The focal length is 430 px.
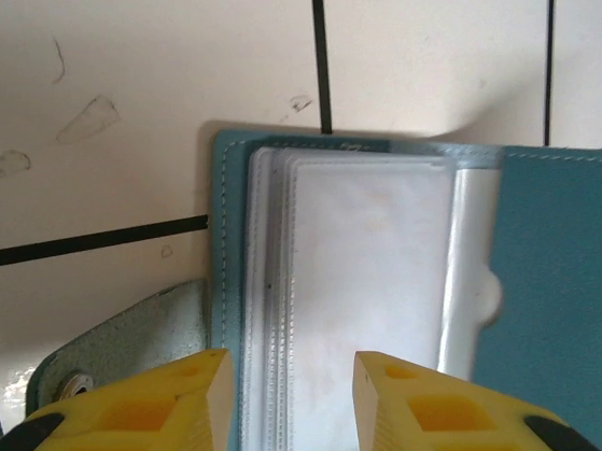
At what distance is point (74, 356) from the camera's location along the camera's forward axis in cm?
10.2

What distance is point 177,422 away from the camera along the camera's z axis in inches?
2.44

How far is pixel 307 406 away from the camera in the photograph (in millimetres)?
133

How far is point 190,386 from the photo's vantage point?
7.3cm

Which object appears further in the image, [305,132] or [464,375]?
[464,375]

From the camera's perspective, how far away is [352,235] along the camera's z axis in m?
0.13

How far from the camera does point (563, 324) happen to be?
0.445ft

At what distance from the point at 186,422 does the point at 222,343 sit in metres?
0.06

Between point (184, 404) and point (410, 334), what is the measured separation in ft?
0.31

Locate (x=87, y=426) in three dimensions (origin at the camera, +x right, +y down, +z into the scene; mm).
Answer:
(-31, 29, 61)

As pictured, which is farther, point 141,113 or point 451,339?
point 451,339

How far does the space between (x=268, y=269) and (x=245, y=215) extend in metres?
0.02

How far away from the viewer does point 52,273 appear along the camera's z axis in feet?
0.34

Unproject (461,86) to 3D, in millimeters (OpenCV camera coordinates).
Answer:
(56, -48, 148)

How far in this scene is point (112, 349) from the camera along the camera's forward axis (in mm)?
106

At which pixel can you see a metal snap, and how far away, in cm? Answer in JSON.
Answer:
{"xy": [75, 384], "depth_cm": 9.7}

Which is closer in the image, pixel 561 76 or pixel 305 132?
pixel 305 132

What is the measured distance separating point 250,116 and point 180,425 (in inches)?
3.23
